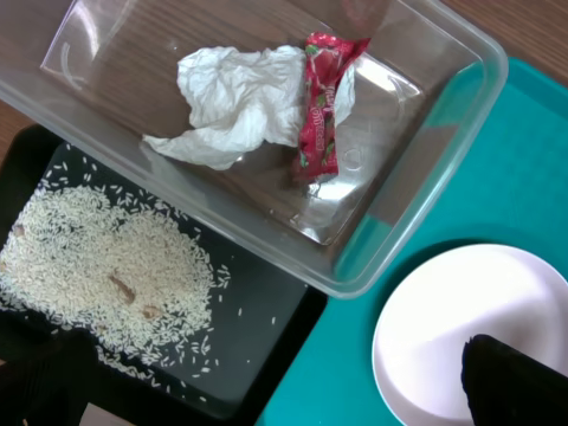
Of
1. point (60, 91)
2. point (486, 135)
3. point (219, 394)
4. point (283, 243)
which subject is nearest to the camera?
point (283, 243)

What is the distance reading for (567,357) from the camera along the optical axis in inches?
13.52

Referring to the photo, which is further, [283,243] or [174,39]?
[174,39]

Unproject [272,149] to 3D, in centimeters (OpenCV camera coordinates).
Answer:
(-0.9, -5.3, 32.4)

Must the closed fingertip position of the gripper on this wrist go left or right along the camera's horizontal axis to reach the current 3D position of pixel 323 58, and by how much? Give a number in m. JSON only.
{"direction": "right", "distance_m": 0.032}

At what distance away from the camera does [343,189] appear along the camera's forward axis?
0.33 meters

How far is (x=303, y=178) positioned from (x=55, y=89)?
21.5 cm

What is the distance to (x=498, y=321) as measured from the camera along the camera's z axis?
347 millimetres

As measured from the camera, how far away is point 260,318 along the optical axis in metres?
0.34

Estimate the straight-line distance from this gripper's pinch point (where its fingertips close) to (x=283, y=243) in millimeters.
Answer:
191

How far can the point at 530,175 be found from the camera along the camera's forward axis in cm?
33.6

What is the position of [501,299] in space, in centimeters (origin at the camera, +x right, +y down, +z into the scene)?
(19.5, 7.8, 34.3)

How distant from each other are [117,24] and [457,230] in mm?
335

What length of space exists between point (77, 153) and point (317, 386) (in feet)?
0.97

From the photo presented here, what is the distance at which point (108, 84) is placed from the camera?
1.036 feet

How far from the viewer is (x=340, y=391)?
13.96 inches

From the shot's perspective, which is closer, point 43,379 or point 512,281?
point 43,379

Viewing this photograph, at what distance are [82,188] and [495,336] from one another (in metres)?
0.39

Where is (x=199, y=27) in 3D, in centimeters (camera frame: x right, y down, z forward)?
(-6.9, -15.1, 31.1)

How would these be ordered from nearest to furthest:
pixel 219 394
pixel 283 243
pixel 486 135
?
pixel 283 243, pixel 486 135, pixel 219 394

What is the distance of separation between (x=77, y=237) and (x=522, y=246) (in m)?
0.39

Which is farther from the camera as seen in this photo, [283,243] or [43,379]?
[283,243]

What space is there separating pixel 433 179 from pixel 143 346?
28.1 centimetres

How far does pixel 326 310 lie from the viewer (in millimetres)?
344

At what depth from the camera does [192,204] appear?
24.4 centimetres

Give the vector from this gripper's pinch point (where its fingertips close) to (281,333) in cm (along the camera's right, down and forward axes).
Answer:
(-0.1, 7.5, 25.2)

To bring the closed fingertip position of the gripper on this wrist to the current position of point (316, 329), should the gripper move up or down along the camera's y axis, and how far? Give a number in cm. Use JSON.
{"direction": "down", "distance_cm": 7.1}
